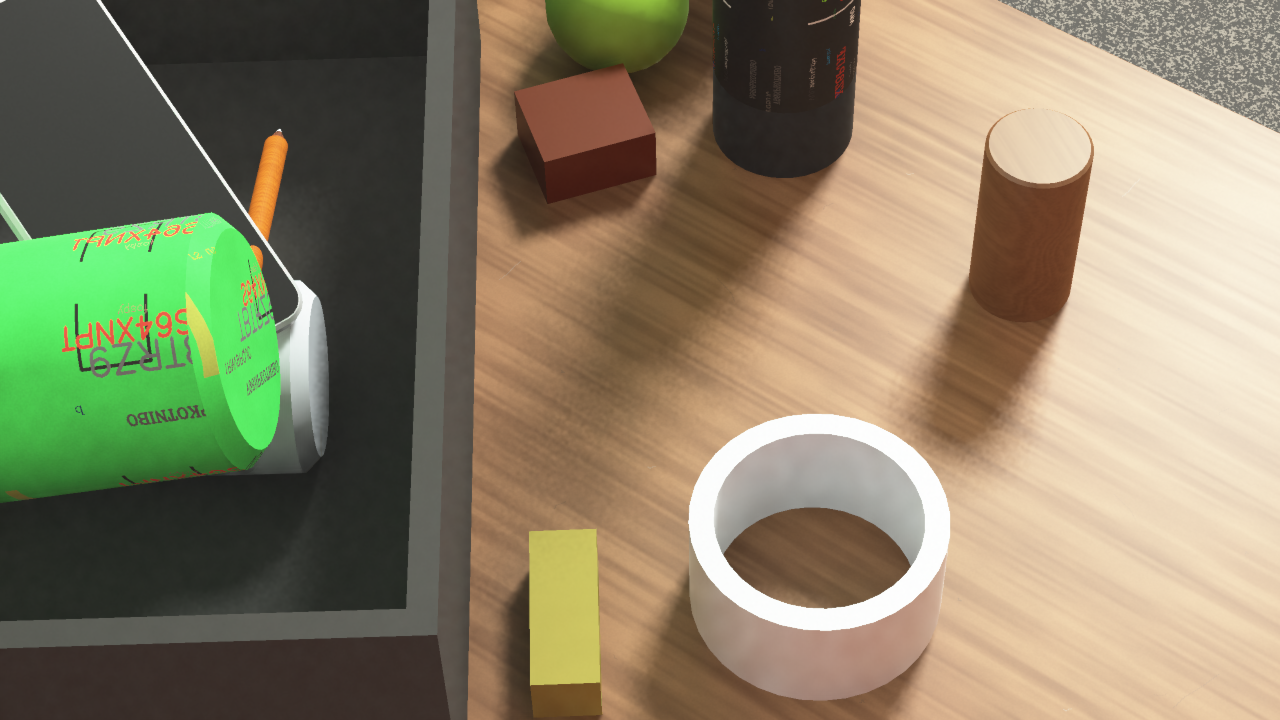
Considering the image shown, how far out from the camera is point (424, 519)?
85.4cm

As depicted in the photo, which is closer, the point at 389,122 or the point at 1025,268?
the point at 1025,268

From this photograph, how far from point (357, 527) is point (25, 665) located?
185mm

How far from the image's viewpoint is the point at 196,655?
2.734 ft

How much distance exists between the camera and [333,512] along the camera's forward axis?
998 mm

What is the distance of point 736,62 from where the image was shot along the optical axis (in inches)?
41.66

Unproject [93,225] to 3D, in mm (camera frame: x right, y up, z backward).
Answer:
(-197, 48, -940)

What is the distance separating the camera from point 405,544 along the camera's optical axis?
98.9 cm

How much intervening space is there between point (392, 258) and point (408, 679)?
271 mm

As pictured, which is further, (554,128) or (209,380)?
(554,128)

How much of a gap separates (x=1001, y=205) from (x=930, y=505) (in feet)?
0.434

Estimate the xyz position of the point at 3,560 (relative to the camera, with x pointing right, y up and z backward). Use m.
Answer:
(-0.241, -0.076, -0.988)

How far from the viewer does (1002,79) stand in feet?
3.720

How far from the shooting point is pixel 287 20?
112.7 cm

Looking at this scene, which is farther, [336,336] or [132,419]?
[336,336]

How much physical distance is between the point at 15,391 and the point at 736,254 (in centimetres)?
34.1

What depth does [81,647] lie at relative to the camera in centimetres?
82.8

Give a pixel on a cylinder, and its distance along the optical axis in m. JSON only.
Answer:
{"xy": [1030, 214], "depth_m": 0.998}
